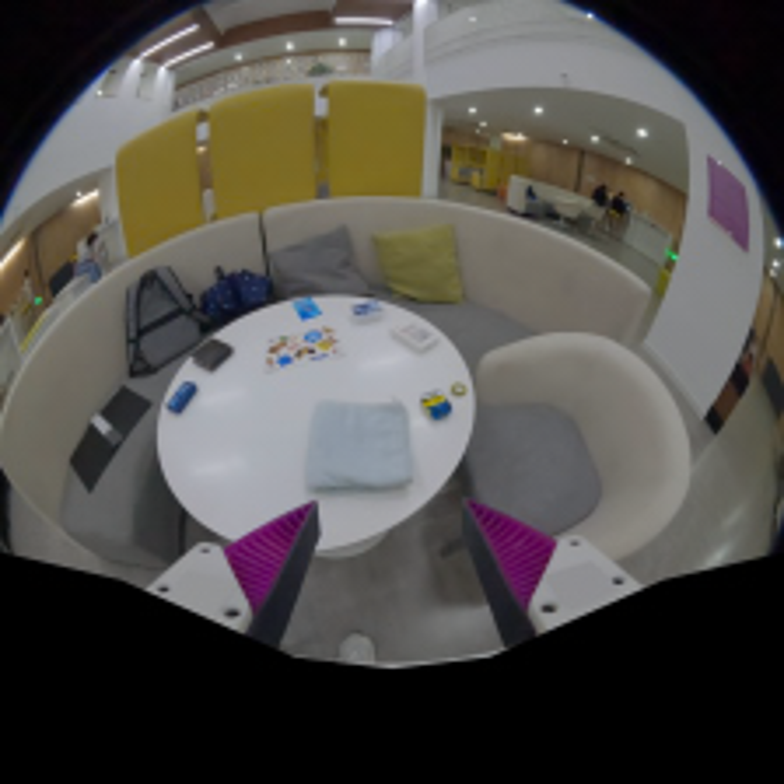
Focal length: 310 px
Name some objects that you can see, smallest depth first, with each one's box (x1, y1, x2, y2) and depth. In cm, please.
- light blue folded cloth: [304, 402, 413, 490]; 58.5 cm
- blue and yellow box: [420, 392, 452, 420]; 64.7 cm
- beige armchair: [476, 332, 690, 560]; 66.7 cm
- black wallet: [192, 340, 234, 371]; 75.9 cm
- colourful sticker sheet: [266, 326, 343, 371]; 82.4 cm
- white box: [392, 322, 438, 354]; 82.7 cm
- blue packet: [294, 298, 322, 322]; 94.8 cm
- gray backpack: [126, 266, 210, 378]; 108.5 cm
- gray pillow: [270, 224, 371, 298]; 136.5 cm
- yellow-green pillow: [371, 224, 462, 304]; 139.1 cm

